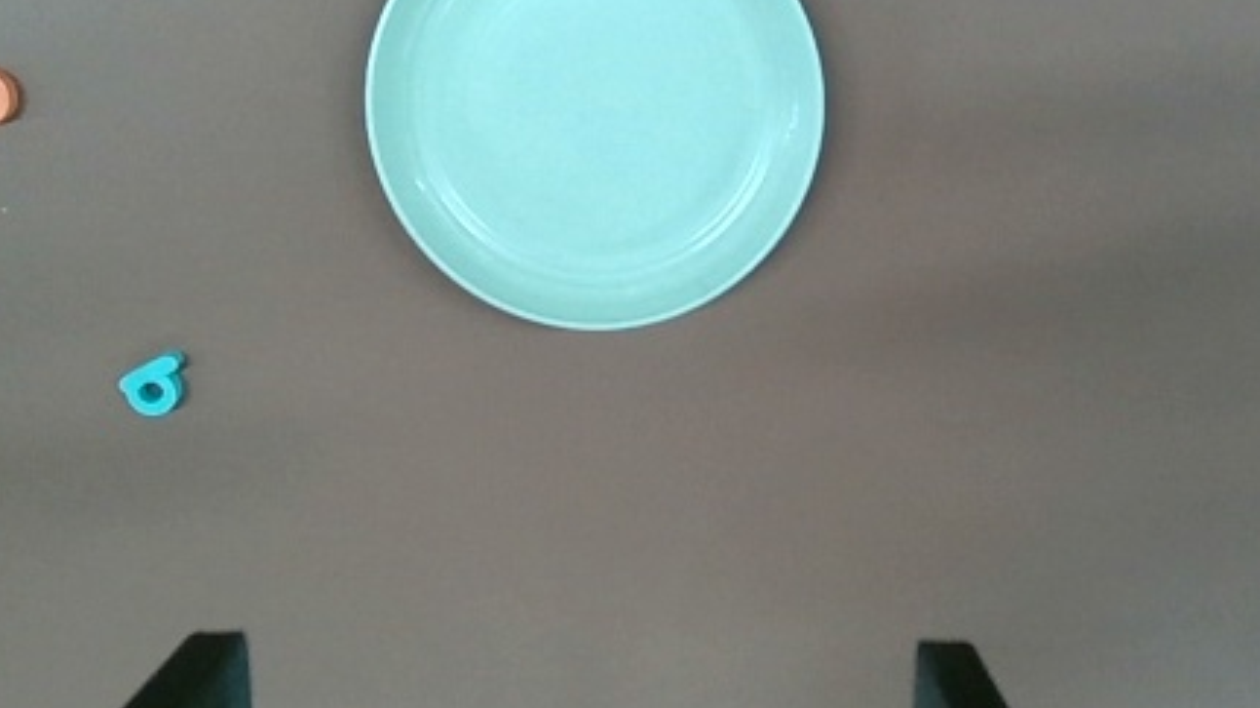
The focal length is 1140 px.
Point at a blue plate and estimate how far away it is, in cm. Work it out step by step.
Position in the image: (597, 74)
Opposite edges: (366, 102), (822, 102)
Size in the image = 822 - 366 = 456 px
True size ≈ 19.8 cm
Depth = focal length * true size / size in the image = 1140 * 19.8 / 456 = 49.5 cm
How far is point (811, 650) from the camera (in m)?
0.594
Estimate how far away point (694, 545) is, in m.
0.576
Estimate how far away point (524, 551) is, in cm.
57.5
